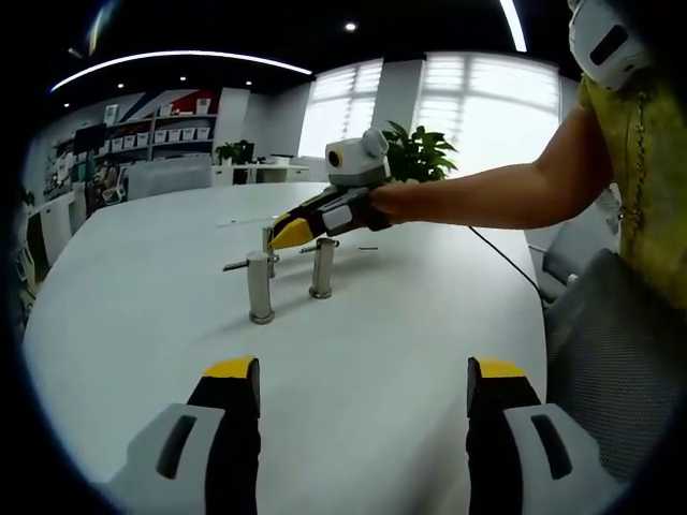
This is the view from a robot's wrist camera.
What is the true 3D distance from the spot at pixel (286, 351) to the spot at pixel (243, 116)? Measure in centimeters. Number only.
587.0
Please determine whether the spot at pixel (300, 300) is closer to the camera than the spot at pixel (286, 351). Return a boolean.
false
Which is farther away in this picture, the spot at pixel (243, 116) or the spot at pixel (381, 203)?
spot at pixel (243, 116)
